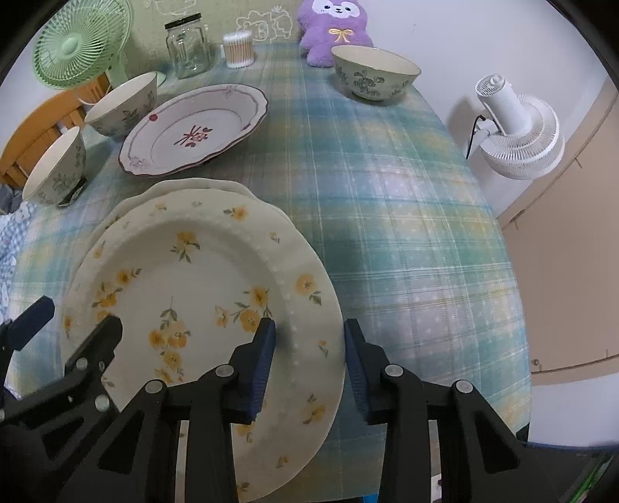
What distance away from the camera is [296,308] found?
0.11 meters

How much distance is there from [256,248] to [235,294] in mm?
30

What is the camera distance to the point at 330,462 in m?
0.12

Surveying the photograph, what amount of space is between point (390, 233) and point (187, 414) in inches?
7.24

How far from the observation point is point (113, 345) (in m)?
0.10

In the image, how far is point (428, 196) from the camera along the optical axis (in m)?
0.21

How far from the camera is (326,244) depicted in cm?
18.2

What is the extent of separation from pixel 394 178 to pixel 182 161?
8.56 inches

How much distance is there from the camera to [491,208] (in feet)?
0.69

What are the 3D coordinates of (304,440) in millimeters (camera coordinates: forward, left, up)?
(85, 2, -78)

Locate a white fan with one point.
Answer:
(518, 132)

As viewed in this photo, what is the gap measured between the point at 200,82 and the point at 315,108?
0.24 m

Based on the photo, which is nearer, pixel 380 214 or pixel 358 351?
pixel 358 351

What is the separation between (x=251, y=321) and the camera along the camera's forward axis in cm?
12.6

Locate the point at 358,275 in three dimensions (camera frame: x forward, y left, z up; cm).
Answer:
(17.3, -3.7, -0.8)

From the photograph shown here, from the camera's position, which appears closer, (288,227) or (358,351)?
(358,351)

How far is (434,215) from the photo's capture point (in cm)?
19.9

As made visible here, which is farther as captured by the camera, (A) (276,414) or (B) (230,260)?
(B) (230,260)

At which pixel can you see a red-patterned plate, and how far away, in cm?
(194, 132), 22.7 cm
